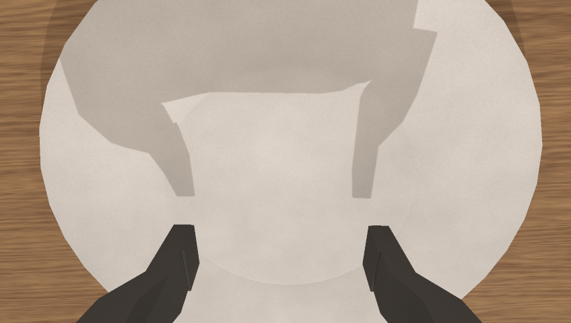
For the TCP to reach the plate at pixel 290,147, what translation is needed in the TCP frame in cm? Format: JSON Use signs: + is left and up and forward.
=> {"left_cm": -0.4, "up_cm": 3.6, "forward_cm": 2.2}
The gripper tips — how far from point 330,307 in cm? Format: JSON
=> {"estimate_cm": 6.7}
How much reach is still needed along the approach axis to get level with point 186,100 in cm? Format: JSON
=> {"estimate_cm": 2.1}
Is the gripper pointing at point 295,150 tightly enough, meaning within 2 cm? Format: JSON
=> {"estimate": false}
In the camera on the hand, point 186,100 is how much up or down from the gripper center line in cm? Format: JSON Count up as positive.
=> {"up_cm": 5.7}
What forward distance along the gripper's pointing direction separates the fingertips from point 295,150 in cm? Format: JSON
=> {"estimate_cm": 2.2}
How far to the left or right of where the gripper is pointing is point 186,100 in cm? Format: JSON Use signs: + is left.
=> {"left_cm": 3.8}
